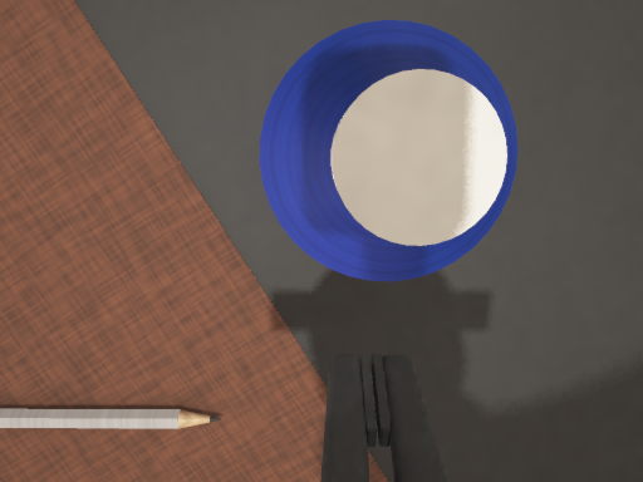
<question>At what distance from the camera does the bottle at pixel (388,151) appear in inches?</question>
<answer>~3.6 in</answer>
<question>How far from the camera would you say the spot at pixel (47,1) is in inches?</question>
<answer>~8.5 in</answer>
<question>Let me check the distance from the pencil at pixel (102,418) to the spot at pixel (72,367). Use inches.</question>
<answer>~1.1 in</answer>
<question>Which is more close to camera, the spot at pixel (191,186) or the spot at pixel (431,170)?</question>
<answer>the spot at pixel (431,170)</answer>
